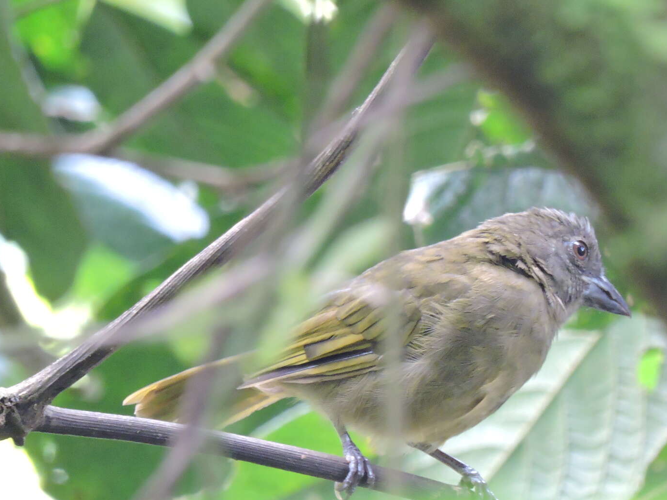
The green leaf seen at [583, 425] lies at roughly 21.0 inches from the camera.
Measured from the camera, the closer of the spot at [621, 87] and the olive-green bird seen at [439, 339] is the spot at [621, 87].
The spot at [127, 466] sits 21.3 inches from the camera.
